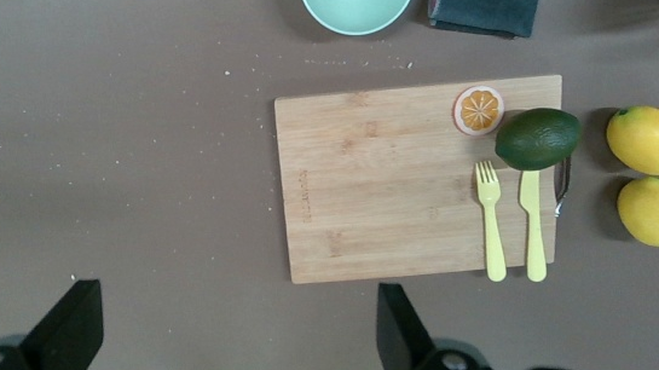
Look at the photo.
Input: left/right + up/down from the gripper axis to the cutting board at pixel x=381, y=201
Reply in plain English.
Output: Go 14.2cm to the right and 7.8cm down.
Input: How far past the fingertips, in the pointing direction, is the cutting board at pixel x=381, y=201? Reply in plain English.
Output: 38.9cm from the fingertips.
